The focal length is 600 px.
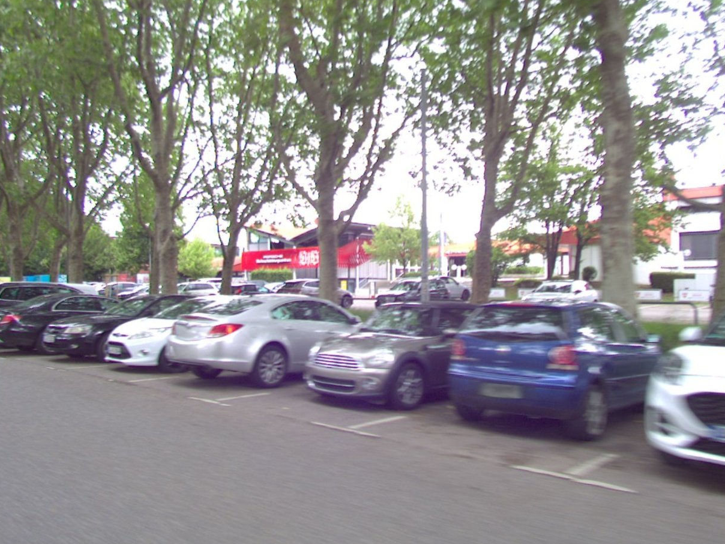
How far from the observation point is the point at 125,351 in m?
10.9

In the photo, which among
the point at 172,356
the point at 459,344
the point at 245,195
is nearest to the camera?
the point at 459,344

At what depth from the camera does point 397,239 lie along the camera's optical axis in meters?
48.2

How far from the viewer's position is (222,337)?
8945mm

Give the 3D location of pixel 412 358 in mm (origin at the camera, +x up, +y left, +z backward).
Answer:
(-1093, -647, -7735)

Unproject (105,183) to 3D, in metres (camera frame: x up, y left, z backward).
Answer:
(7.31, 21.84, -51.26)

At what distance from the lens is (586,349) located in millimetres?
5923

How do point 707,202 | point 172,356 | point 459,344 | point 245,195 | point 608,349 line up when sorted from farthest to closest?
point 245,195 → point 707,202 → point 172,356 → point 459,344 → point 608,349

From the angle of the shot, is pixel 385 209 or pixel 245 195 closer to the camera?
pixel 245 195

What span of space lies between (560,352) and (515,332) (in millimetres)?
542

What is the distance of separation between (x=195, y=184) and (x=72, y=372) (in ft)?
77.9

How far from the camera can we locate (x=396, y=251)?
47.1 m

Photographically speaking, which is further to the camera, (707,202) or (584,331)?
(707,202)

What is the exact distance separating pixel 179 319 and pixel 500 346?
213 inches

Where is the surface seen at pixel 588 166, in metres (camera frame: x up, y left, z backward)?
(6.67, -14.66, -38.68)

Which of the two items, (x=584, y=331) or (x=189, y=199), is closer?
(x=584, y=331)

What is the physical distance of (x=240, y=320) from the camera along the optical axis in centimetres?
918

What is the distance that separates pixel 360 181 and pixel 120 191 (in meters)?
27.0

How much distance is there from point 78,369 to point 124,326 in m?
1.13

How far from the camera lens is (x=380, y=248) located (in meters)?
51.7

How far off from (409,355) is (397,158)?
2383cm

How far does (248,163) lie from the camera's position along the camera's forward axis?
112 ft

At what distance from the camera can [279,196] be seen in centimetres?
3651
